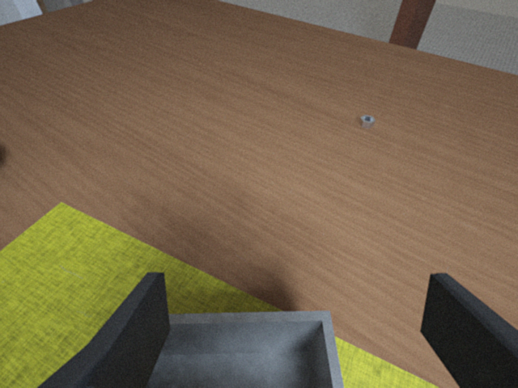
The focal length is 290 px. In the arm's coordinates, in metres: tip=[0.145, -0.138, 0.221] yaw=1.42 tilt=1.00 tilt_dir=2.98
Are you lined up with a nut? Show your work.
Nut: at (367, 121)
Where the gripper would land if lowered straight down: (272, 386)
Gap right in the picture ≈ 0.145 m
Gap up in the picture ≈ 0.331 m
Picture right, in the arm's axes = (cos(yaw), sin(yaw)) = (cos(1.42), sin(1.42)) = (0.150, 0.989)
Picture up, in the arm's axes = (-sin(yaw), cos(yaw)) = (-0.989, 0.150)
Move = gap right * picture right + gap up * picture up = 0.145 * (0.150, 0.989) + 0.331 * (-0.989, 0.150) = (-0.306, 0.193) m
New position = tip + move = (0.145, -0.138) + (-0.306, 0.193) = (-0.161, 0.055) m
Distance to move = sqrt((-0.306)^2 + 0.193^2) = 0.362 m
Lined up (within 0.02 m)? 0.362 >= 0.02, so no
